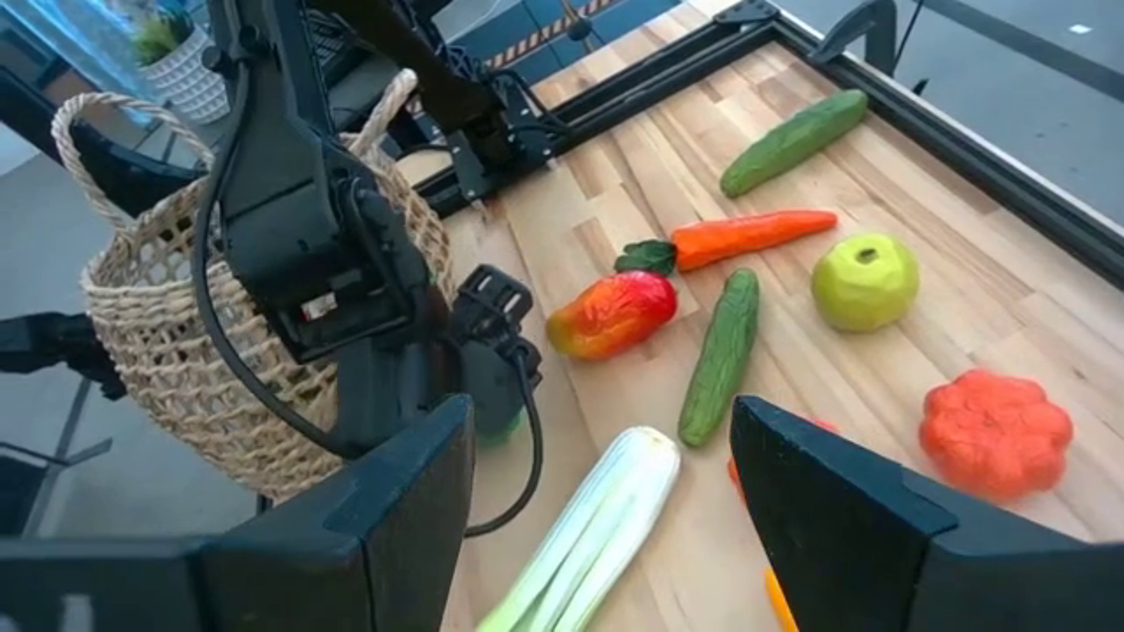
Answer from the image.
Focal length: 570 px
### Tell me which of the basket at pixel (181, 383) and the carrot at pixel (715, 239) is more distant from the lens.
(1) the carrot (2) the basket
1

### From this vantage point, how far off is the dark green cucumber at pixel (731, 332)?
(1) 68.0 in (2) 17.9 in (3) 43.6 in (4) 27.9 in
2

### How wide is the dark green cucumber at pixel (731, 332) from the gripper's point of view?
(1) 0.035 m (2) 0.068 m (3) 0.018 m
1

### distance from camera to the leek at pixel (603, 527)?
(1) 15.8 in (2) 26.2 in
1

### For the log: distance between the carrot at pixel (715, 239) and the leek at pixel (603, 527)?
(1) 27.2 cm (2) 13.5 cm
1

